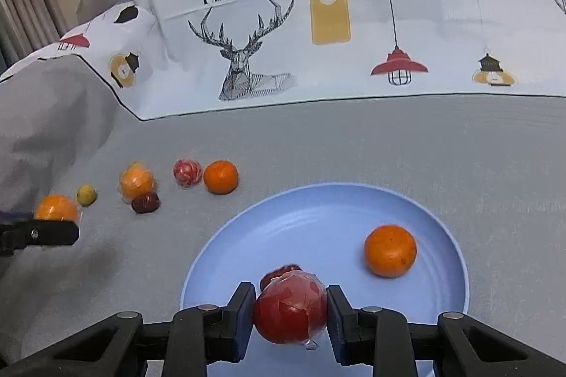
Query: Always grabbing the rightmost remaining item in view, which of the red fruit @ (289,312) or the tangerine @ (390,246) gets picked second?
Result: the red fruit
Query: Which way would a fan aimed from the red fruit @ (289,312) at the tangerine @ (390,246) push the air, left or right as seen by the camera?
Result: right
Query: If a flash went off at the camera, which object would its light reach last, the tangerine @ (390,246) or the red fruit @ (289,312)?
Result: the tangerine
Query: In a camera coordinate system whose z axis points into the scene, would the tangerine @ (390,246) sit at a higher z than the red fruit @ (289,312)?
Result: yes
